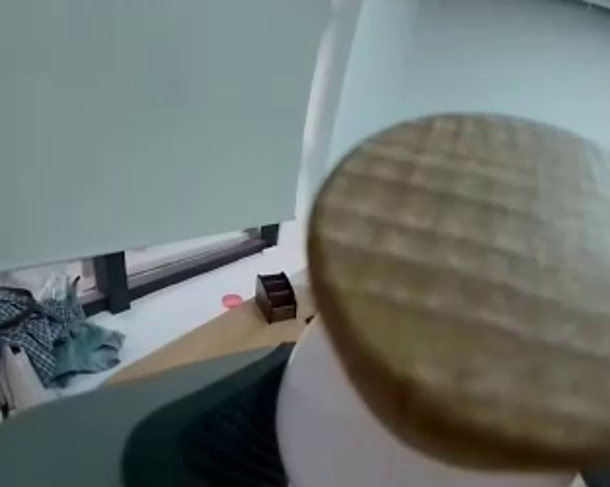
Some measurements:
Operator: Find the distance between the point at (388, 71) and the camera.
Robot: 1.77 metres
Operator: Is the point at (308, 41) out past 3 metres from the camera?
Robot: No
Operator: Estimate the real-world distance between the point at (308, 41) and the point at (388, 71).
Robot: 0.76 metres
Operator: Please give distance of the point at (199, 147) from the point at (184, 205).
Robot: 0.22 metres
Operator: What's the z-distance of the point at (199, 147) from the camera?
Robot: 1.12 metres
